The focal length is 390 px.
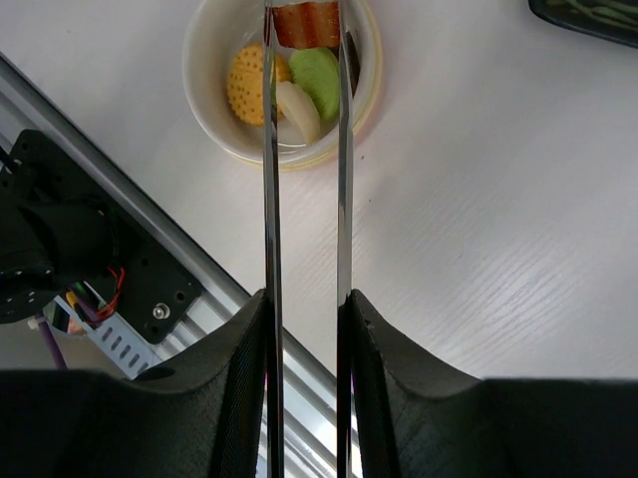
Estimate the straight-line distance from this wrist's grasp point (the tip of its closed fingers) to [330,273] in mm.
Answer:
134

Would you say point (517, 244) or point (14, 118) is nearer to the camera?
point (517, 244)

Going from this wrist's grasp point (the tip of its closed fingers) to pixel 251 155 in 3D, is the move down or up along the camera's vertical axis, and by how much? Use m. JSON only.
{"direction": "up", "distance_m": 0.070}

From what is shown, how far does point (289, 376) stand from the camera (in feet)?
1.006

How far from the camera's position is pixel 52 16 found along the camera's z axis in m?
0.298

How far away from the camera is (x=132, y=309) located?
0.321m

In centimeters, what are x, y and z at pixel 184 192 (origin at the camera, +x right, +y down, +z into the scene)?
(-10.3, -3.8, 29.9)

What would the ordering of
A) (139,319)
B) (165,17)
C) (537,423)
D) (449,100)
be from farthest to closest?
(139,319) > (165,17) > (449,100) > (537,423)

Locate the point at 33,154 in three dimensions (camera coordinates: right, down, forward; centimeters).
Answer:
(-23.5, -7.2, 31.7)

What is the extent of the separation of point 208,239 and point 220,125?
0.324 ft

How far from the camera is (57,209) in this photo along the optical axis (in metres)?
0.268

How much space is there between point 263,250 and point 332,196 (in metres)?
0.066

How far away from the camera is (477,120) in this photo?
24.0 centimetres

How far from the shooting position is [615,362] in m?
0.246

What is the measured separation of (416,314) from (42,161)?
31.9 centimetres

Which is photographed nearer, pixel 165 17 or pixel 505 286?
pixel 505 286

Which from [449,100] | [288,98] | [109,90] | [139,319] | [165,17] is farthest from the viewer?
[139,319]

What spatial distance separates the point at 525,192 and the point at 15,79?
39.8 cm

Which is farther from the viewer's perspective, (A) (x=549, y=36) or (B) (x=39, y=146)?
(B) (x=39, y=146)

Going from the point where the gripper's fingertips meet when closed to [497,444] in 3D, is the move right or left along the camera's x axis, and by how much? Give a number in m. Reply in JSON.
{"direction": "right", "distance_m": 0.018}

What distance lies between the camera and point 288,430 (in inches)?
12.43

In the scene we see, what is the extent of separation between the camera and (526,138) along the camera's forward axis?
23.5cm

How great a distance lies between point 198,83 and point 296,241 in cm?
12.2

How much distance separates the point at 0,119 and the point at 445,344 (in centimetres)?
40.2

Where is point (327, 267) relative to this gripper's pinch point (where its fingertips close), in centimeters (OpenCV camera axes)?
(1.0, -0.2, 13.3)

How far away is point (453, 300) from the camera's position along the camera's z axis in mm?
264

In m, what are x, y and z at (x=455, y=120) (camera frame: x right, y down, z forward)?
(0.085, -0.076, 0.244)
